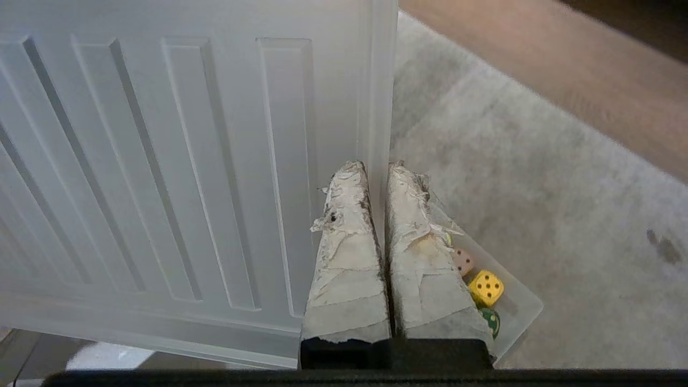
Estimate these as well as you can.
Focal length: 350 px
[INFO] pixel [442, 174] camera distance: 771 millimeters
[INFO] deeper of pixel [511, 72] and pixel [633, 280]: pixel [511, 72]
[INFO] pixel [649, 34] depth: 889 millimeters
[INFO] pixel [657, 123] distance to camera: 787 millimeters
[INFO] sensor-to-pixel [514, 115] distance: 817 millimeters
